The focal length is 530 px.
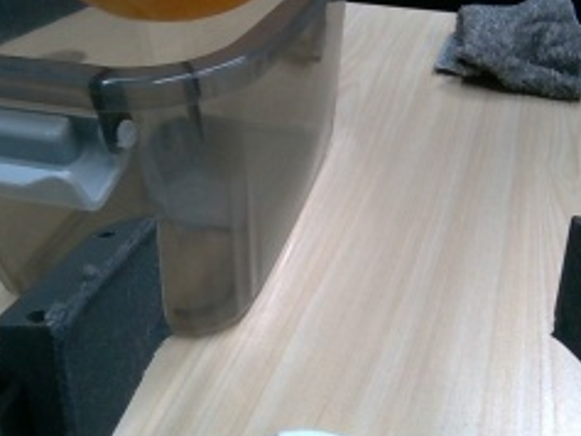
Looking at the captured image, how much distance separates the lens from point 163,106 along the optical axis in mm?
142

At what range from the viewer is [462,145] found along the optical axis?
1.169 ft

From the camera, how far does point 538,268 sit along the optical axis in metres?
0.26

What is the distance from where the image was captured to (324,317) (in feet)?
0.80

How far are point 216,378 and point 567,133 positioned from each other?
11.58 inches

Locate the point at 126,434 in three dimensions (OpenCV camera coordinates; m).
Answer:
(-0.061, 0.081, 0.201)

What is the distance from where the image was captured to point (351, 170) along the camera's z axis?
1.102 feet

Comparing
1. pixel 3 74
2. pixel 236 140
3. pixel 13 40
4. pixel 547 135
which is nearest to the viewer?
pixel 3 74

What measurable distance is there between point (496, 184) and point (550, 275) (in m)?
0.08

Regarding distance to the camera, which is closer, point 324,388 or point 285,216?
point 324,388

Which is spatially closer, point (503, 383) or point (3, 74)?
point (3, 74)

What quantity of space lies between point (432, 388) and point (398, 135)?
203 millimetres

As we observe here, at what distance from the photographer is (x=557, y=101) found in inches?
15.77

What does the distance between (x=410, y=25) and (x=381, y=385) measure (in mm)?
435

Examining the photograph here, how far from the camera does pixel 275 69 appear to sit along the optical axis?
0.20 meters

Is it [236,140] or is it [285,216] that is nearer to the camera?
[236,140]

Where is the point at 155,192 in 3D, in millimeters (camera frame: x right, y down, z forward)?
(-44, -8, 175)

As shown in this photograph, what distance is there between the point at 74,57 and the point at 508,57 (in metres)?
0.31

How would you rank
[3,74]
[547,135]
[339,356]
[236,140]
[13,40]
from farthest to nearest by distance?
[547,135] → [13,40] → [339,356] → [236,140] → [3,74]

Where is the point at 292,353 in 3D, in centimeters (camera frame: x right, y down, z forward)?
(0.1, 5.8, 22.7)

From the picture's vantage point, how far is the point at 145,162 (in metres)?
0.17

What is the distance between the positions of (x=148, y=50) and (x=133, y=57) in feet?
0.05

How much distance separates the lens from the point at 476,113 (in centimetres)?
39.1
